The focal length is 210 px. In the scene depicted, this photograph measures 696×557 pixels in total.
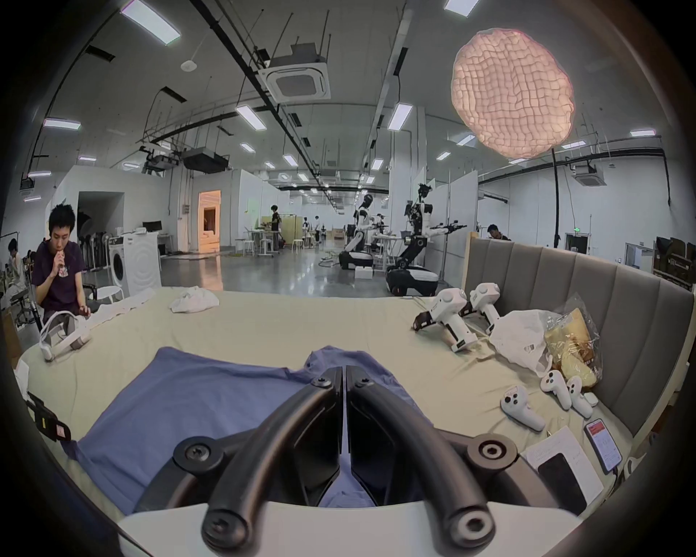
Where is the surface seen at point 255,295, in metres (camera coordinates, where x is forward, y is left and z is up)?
(1.014, 0.492, -0.086)

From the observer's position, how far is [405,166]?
5.408m

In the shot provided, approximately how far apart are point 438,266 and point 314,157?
21.478 feet

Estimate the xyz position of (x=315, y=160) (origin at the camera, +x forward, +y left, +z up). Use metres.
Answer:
(7.312, 1.313, 4.754)

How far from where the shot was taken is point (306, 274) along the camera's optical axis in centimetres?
381.3

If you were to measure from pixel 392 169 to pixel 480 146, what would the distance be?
383.3 cm

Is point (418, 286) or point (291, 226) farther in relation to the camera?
point (291, 226)

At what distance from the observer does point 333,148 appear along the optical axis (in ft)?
22.474

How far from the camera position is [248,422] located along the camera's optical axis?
294mm

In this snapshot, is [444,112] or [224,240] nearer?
[444,112]

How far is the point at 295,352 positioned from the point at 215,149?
7943mm

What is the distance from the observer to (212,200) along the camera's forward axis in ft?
20.067

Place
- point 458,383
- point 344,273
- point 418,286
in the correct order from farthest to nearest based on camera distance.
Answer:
1. point 344,273
2. point 418,286
3. point 458,383

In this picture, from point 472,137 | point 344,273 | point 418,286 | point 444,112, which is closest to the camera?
point 418,286

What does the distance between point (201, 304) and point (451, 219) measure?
3449 mm

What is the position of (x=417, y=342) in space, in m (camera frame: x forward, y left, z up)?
(0.632, -0.225, -0.209)

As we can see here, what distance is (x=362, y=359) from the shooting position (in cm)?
48.6

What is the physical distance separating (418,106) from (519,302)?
6.923 m

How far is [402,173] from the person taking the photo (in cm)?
546.2

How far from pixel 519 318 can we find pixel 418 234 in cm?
224.6

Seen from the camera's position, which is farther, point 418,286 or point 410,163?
point 410,163

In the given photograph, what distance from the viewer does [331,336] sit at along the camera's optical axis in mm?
656

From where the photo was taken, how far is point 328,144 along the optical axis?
666.3 cm
